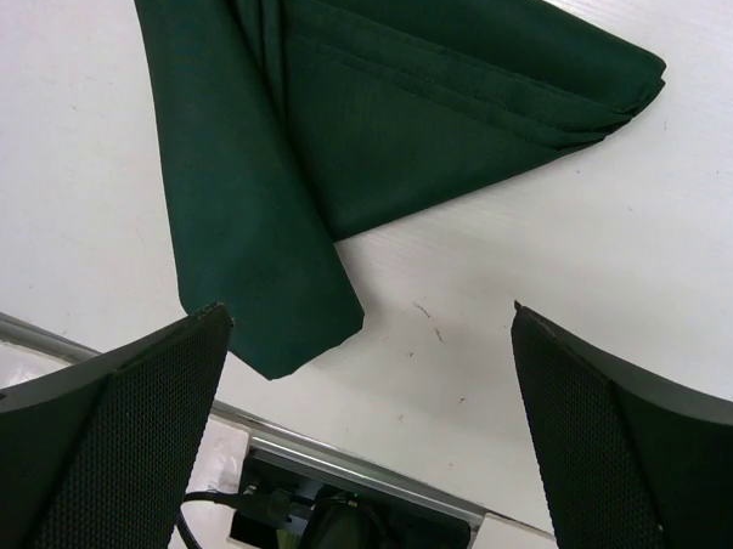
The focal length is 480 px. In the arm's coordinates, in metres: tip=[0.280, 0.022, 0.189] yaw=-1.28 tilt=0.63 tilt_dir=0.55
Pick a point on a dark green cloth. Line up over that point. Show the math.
Dark green cloth: at (333, 100)
Going straight down, the gripper lands at: (429, 217)
Gap right in the picture ≈ -0.061 m
Gap up in the picture ≈ 0.075 m
Picture right, in the arm's axes = (cos(yaw), sin(yaw)) = (cos(-1.28), sin(-1.28)) = (0.287, -0.958)
Picture up, in the arm's axes = (-sin(yaw), cos(yaw)) = (0.958, 0.287)
Move = gap right · picture right + gap up · picture up = -0.061 · (0.287, -0.958) + 0.075 · (0.958, 0.287) = (0.054, 0.080) m
Goal = tip + move = (0.280, 0.022) + (0.054, 0.080) = (0.334, 0.102) m
Length of the move = √(0.054² + 0.080²) = 0.097 m
Lined up to begin with (within 0.02 m)? 0.097 ≥ 0.02, so no
